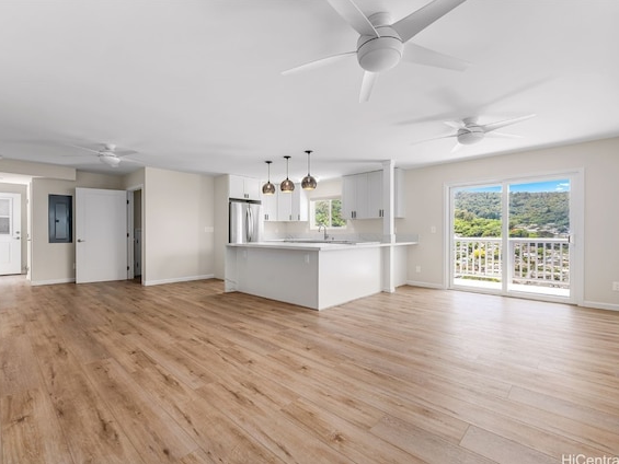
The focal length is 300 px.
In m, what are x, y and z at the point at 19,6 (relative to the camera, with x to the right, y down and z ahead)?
(-1.70, -1.32, 1.68)

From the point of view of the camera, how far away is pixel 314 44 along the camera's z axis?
2125 mm

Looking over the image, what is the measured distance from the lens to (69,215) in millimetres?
6588

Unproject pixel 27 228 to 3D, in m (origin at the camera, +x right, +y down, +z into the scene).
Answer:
(-7.67, -0.10, 7.84)

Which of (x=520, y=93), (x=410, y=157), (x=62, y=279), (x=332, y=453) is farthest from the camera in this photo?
(x=62, y=279)

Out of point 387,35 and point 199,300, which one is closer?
point 387,35

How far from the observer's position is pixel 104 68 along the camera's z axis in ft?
7.74

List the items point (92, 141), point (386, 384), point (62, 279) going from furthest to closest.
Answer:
1. point (62, 279)
2. point (92, 141)
3. point (386, 384)

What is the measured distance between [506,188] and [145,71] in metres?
5.61

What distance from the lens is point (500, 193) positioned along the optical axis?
17.7 feet

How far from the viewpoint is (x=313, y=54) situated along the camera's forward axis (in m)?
2.25

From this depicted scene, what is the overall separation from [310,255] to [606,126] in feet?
13.5

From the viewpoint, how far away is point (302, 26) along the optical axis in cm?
193

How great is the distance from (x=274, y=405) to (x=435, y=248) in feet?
16.5

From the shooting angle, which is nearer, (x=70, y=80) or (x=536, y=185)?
(x=70, y=80)

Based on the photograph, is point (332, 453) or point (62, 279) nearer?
point (332, 453)

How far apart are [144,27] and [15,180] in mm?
7230

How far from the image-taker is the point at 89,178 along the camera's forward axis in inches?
265

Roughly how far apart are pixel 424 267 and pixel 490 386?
4218mm

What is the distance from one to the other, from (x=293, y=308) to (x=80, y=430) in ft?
9.48

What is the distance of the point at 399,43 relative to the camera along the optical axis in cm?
177

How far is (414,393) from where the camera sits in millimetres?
2049

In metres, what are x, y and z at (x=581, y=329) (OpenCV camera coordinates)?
(3.06, 1.11, 3.44)
